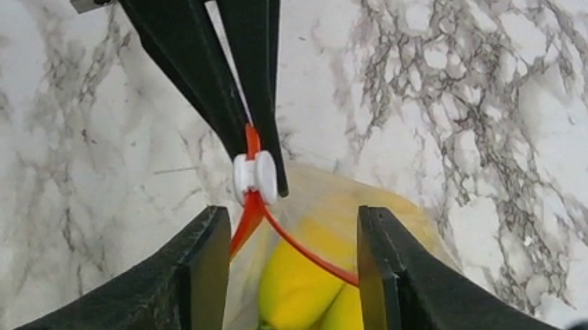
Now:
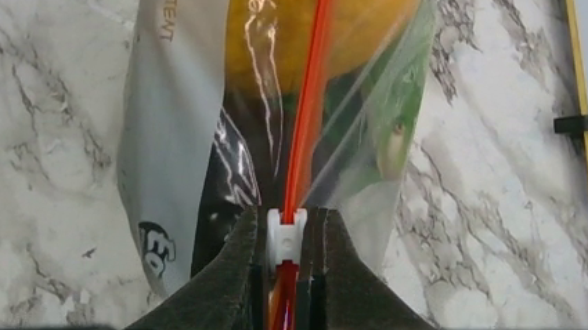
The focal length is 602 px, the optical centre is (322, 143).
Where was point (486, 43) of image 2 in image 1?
[581, 299]
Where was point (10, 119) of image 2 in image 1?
hidden
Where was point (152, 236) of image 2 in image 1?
moved
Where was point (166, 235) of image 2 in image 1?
moved
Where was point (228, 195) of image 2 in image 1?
out of view
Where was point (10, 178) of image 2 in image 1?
out of view
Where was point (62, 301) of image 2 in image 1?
out of view
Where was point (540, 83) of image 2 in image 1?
out of view
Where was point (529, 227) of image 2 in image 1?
out of view
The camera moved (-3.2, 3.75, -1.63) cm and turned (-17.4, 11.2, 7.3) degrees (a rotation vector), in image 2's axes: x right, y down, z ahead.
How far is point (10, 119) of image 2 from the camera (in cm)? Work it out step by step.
Match in image 1: hidden, so can't triangulate
Depth ≈ 36.7 cm
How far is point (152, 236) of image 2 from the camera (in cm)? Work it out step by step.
Match in image 1: it moved, so can't triangulate
Depth ≈ 17.1 cm
